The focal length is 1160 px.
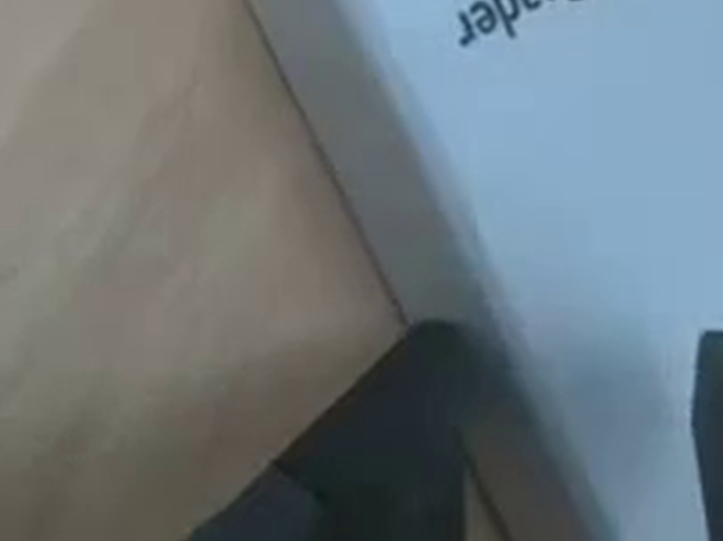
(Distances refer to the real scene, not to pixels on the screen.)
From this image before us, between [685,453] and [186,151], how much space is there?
0.060m

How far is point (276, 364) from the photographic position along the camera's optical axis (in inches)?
4.34

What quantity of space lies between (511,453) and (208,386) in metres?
0.030

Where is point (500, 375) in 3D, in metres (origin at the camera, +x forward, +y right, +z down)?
(0.110, 0.013, 0.010)

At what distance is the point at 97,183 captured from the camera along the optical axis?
0.102 m

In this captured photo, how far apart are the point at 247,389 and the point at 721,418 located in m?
0.042

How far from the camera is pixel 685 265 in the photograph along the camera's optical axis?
0.123 meters

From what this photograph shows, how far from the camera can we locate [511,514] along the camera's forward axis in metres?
0.118

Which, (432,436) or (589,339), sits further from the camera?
(589,339)

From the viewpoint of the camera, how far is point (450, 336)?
10.7 cm

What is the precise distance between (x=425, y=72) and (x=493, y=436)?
0.119 feet

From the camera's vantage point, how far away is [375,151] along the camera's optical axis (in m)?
0.106

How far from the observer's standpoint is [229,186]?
0.356 feet

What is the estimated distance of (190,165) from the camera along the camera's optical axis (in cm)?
10.6

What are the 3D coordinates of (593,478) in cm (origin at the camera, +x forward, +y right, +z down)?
(11.2, 2.3, 2.0)

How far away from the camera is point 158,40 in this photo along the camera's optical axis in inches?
4.15

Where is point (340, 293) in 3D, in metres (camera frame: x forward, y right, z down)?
(0.114, -0.002, 0.002)

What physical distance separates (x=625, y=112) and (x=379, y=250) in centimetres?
3.1
